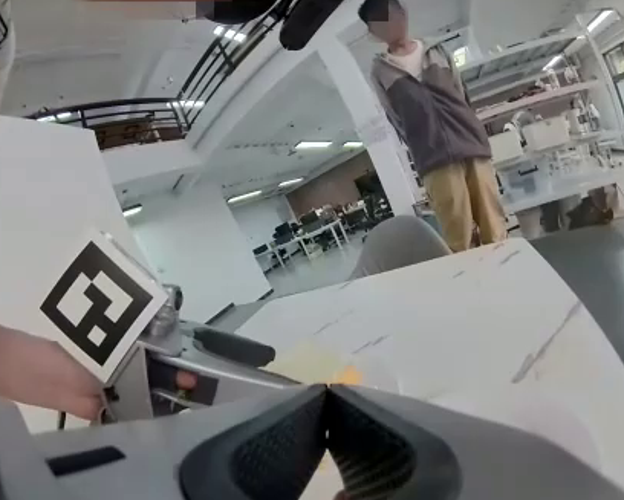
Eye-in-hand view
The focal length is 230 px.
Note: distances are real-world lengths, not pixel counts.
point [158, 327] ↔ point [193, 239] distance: 15.2 feet
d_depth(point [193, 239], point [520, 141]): 9.3 feet
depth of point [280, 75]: 6.9 feet
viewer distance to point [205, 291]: 13.5 feet
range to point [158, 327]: 0.4 feet
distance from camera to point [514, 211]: 5.4 feet
